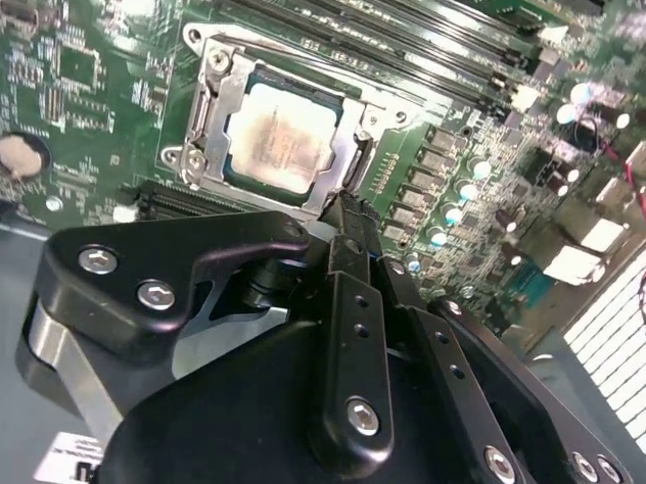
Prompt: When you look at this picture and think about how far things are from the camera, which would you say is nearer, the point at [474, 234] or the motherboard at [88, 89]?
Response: motherboard at [88, 89]

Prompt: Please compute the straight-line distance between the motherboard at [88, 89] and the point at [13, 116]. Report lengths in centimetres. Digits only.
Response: 4.0

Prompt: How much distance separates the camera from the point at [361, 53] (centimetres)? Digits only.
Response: 16.8

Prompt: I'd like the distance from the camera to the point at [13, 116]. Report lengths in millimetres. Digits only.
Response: 183

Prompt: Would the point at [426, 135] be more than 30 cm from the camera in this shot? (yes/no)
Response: No

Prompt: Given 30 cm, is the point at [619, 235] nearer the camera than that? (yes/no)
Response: Yes

